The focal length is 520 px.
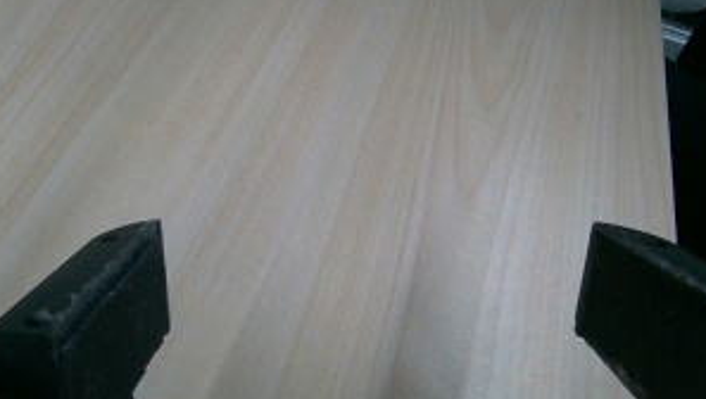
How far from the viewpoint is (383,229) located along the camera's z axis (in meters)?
0.155

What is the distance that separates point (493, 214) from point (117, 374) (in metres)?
0.121

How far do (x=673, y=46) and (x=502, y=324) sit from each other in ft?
4.905

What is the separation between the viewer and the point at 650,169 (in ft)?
0.608

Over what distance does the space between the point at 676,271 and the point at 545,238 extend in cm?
8.8

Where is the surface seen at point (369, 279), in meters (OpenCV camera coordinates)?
(0.005, 0.023, 0.146)

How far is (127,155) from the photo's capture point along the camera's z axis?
0.500ft

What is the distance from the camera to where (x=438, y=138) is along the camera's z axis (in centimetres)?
17.6

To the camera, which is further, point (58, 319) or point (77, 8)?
point (77, 8)

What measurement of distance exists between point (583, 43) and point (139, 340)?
0.204 meters

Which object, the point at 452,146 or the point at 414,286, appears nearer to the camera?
the point at 414,286

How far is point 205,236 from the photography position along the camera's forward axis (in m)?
0.144

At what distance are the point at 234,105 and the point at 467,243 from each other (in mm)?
86

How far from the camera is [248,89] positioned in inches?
6.82

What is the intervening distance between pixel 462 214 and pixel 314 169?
0.157 ft

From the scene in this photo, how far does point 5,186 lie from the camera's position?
14.1cm

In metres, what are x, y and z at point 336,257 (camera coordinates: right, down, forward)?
(-0.005, 0.017, 0.147)

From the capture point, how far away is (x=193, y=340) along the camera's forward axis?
0.129m

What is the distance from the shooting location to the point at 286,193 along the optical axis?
0.155m

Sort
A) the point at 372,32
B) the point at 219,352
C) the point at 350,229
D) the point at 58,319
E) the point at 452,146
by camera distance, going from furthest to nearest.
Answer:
the point at 372,32
the point at 452,146
the point at 350,229
the point at 219,352
the point at 58,319

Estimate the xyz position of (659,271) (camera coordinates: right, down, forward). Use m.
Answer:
(0.045, 0.011, 0.078)

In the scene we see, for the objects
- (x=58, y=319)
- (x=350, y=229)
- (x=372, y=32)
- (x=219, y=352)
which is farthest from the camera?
(x=372, y=32)
